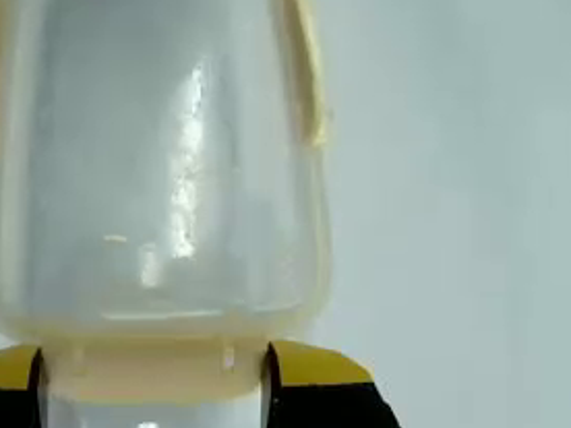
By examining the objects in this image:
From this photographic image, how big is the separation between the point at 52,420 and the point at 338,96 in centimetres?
25.0

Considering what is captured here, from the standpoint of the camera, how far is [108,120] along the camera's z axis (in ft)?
0.566

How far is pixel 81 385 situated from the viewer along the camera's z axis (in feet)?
0.345

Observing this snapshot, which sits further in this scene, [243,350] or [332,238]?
[332,238]

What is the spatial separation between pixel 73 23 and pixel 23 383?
159 mm

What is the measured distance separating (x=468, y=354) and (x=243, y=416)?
0.513 feet

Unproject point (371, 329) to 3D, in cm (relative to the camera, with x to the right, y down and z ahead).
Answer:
(5.3, 6.8, 25.2)

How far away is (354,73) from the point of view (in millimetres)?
280

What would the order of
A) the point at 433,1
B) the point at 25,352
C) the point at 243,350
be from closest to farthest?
the point at 25,352, the point at 243,350, the point at 433,1

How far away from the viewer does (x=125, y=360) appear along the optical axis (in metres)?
0.108

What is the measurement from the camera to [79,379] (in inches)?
4.12

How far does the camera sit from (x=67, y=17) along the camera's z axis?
167 millimetres

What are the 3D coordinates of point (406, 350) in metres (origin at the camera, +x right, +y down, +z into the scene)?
(0.079, 0.085, 0.258)

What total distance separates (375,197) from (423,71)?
10.7 centimetres

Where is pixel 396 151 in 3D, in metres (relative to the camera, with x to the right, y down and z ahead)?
(0.073, -0.037, 0.278)

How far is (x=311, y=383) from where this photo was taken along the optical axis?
9.7cm

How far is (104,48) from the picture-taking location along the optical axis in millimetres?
173

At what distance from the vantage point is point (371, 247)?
260mm

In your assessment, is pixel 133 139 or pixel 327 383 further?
pixel 133 139

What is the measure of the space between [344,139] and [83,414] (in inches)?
8.43

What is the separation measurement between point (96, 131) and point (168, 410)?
14.7cm

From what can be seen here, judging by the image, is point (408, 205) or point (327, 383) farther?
point (408, 205)

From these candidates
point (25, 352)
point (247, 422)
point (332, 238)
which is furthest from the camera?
point (332, 238)
